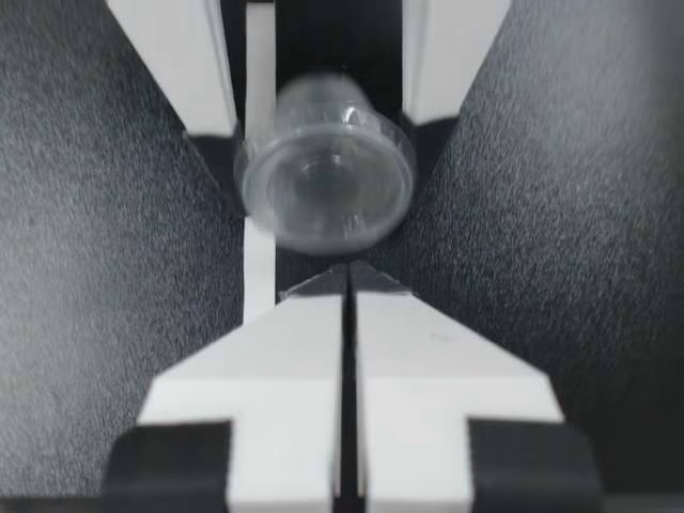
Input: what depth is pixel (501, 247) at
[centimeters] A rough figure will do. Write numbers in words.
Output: Eighteen centimetres.
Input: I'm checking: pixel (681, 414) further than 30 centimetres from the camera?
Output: Nope.
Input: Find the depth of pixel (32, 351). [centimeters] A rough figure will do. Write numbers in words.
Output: Eighteen centimetres.
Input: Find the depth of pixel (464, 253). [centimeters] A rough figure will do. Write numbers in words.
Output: Eighteen centimetres.
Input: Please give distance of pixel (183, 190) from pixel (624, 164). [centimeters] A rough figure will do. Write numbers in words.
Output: Twelve centimetres.
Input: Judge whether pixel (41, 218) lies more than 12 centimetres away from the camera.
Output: Yep.
